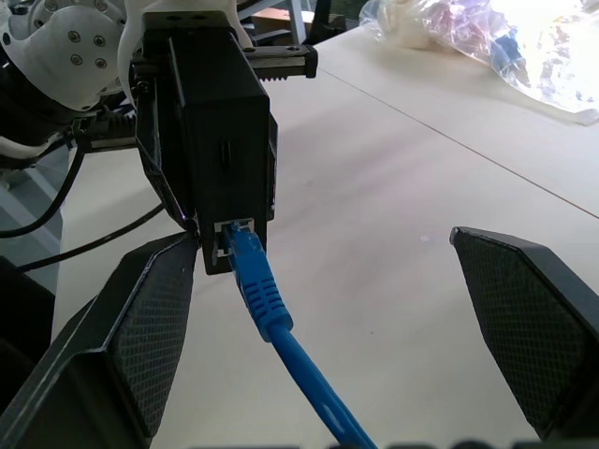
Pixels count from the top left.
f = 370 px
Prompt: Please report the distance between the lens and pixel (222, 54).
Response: 11.3 centimeters

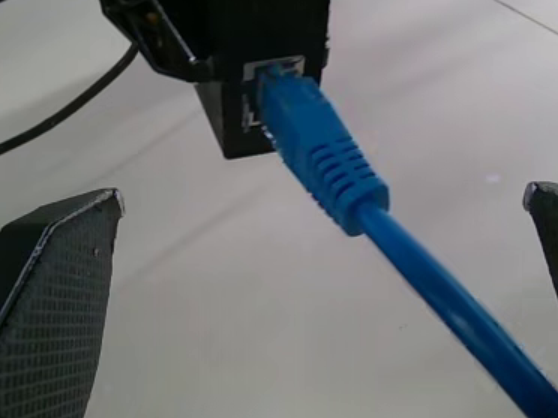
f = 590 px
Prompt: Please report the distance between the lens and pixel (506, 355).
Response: 7.5 centimeters

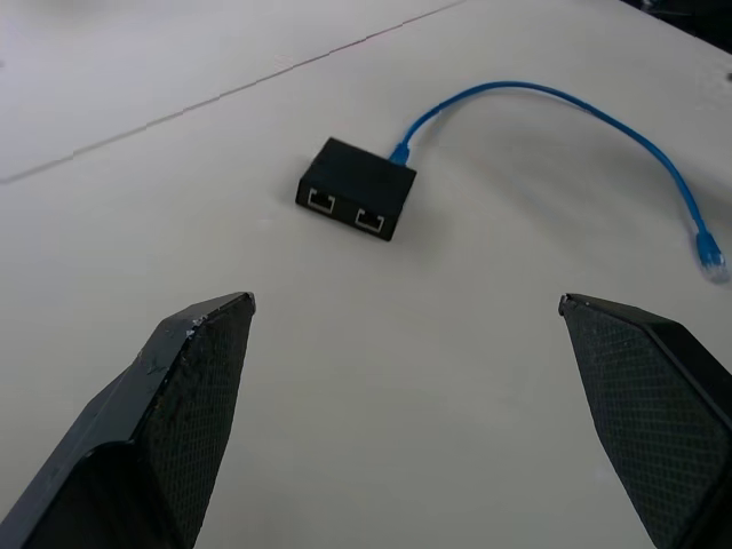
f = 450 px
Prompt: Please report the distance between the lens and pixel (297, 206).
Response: 23.2 centimeters

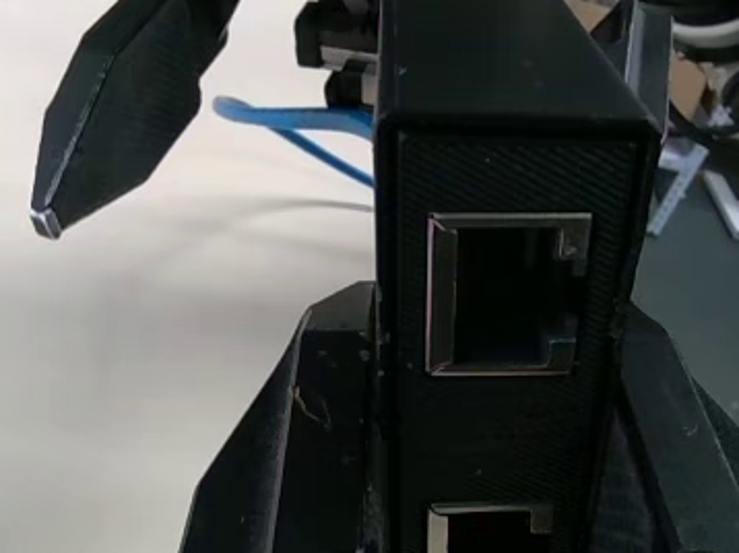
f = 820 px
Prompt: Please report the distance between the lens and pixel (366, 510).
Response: 6.2 centimeters

